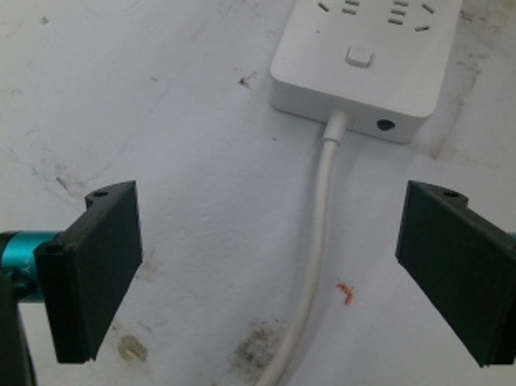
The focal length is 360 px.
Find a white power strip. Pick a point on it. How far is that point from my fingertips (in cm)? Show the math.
Where the fingertips would meet: at (268, 222), depth ≈ 11.4 cm
White power strip: at (360, 58), depth ≈ 18.5 cm
Ahead = object depth − fingertip depth = 18.5 − 11.4 = 7.1 cm
Right of the fingertips ≈ 5.4 cm
Down from the fingertips ≈ -8.0 cm
Straight-line distance = √(ahead² + right² + down²) = √(7.1² + 5.4² + (-8.0)²) = 12.0 cm
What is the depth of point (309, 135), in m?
0.210
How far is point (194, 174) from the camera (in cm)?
21.0
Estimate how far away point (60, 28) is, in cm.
25.2
